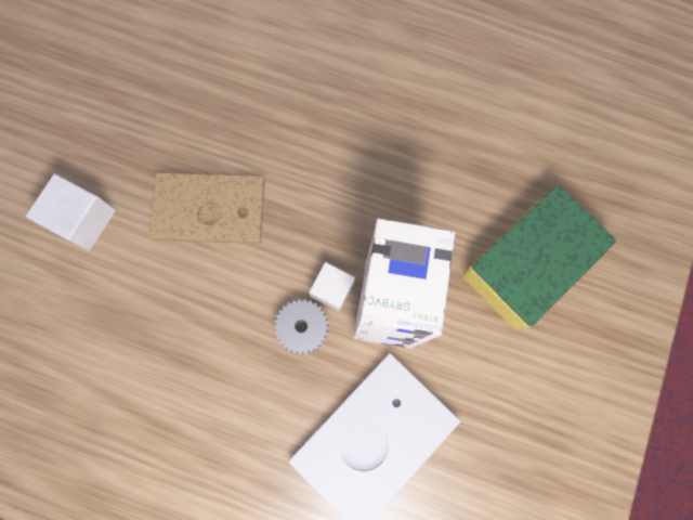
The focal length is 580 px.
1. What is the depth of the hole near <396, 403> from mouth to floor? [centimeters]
About 1.2 cm
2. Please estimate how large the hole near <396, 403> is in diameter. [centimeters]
About 0.7 cm
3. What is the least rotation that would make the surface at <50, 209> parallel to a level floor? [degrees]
About 0 degrees
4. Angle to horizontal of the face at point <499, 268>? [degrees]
About 0 degrees
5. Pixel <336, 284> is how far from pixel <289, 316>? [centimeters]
About 4.3 cm
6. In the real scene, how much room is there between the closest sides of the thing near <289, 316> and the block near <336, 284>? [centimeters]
About 0.5 cm
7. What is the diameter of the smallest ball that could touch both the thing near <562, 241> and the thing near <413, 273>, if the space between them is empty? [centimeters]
About 3.4 cm
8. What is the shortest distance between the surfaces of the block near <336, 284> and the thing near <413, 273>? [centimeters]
About 0.7 cm
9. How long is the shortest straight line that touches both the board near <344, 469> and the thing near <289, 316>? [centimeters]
About 4.2 cm
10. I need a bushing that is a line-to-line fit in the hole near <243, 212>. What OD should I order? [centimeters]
About 0.9 cm
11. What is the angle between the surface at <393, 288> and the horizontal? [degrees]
About 0 degrees
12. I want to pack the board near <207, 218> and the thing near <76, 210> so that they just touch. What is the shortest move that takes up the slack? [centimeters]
About 3.2 cm
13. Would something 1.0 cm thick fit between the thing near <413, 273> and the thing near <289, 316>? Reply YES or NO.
YES
